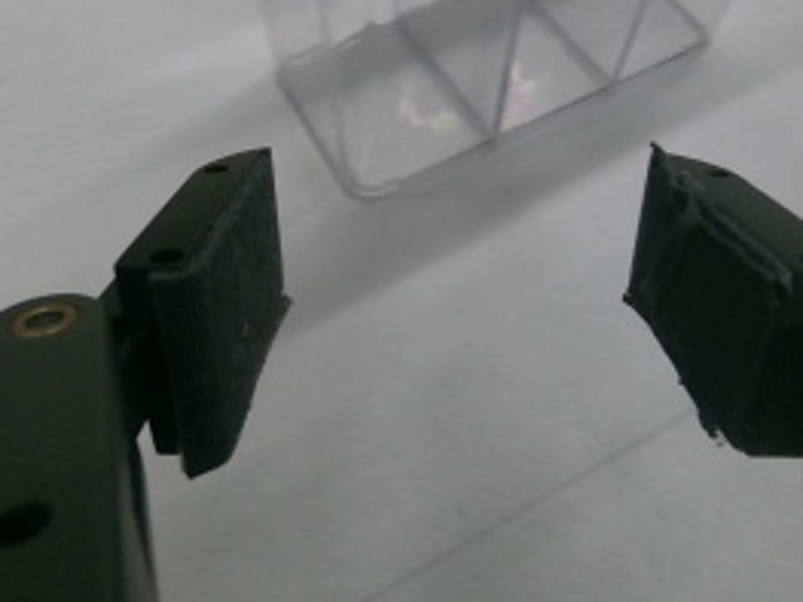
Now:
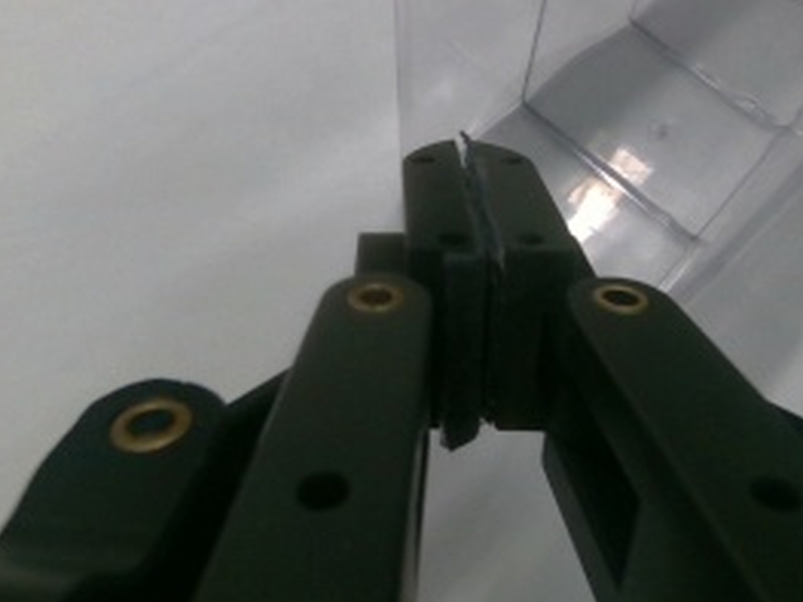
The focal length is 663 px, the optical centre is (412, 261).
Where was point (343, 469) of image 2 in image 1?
on the gripper
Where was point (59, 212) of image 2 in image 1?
out of view
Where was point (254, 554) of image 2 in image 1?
on the gripper
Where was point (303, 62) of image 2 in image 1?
out of view
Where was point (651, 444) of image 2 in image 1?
on the gripper
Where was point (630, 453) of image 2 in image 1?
on the gripper
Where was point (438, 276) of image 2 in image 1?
on the gripper
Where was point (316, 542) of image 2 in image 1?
on the gripper
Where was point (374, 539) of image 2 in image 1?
on the gripper
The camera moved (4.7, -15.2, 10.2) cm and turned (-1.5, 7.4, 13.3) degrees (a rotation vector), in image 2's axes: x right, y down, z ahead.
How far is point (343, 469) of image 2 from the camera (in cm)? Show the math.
In image 1: it moves with the camera, so can't triangulate
Estimated depth ≈ 5.6 cm
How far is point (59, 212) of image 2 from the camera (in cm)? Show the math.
In image 1: out of view, so can't triangulate
Estimated depth ≈ 14.7 cm
